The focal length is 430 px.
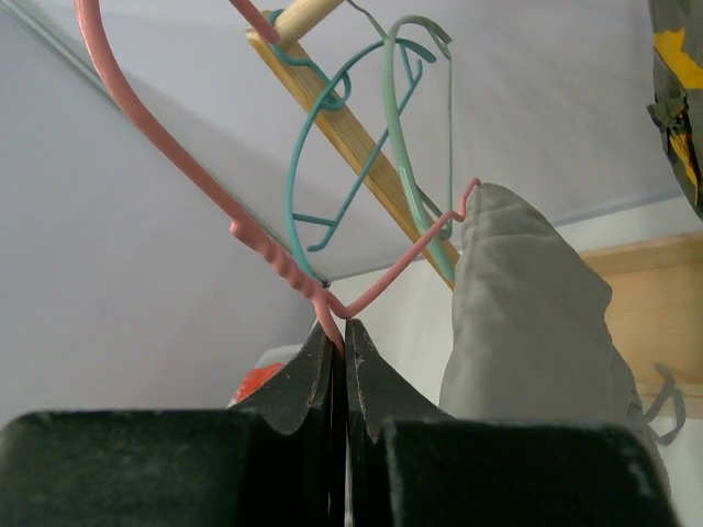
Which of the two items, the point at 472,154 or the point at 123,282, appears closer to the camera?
the point at 472,154

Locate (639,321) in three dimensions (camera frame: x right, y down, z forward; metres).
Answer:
(0.393, 0.074, 0.581)

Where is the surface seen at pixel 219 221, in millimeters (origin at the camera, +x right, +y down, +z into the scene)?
(-330, -115, 1074)

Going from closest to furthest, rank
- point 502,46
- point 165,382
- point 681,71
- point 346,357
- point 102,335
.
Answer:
point 346,357 < point 681,71 < point 502,46 < point 102,335 < point 165,382

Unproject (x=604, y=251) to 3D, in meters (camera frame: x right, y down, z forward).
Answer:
(0.376, -0.023, 0.633)

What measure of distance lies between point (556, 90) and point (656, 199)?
25.1cm

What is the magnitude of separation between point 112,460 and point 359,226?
1004 mm

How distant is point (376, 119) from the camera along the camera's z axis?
783 mm

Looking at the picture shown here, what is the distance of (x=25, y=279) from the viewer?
0.774 meters

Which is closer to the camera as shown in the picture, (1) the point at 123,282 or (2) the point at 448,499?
(2) the point at 448,499

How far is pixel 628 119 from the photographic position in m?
0.636

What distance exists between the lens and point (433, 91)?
707 mm

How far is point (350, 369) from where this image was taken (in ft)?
0.332

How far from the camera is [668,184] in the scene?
2.250 ft

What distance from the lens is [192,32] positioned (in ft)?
2.496

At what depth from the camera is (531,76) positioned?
63.7 cm

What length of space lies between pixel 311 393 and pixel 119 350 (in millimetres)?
914

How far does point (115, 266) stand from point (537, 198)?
0.850 metres

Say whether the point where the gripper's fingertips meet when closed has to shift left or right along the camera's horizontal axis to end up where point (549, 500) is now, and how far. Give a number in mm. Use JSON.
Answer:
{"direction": "right", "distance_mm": 18}

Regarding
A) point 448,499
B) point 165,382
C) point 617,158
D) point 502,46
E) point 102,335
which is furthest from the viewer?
point 165,382

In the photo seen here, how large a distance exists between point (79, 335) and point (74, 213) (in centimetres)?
24.2

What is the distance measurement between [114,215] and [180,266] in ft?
0.567

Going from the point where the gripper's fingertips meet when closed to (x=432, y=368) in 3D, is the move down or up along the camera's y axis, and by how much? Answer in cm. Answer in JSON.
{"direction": "down", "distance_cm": 16.2}

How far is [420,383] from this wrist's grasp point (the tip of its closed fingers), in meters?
0.659

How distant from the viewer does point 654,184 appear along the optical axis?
0.698 metres

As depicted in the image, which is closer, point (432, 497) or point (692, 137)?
point (432, 497)

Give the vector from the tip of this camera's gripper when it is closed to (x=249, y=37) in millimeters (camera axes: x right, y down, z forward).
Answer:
(-97, -248, 275)
